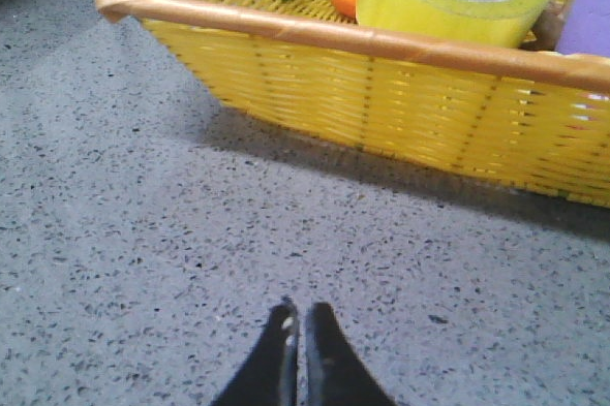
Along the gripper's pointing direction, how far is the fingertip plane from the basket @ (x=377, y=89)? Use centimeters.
10.0 cm
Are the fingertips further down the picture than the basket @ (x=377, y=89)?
yes
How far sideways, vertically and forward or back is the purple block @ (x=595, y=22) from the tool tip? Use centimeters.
right by 16.9 cm; up by 6.5 cm; forward by 20.3 cm
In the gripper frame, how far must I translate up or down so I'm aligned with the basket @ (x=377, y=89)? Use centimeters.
up by 4.3 cm
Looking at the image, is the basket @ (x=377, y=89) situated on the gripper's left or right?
right
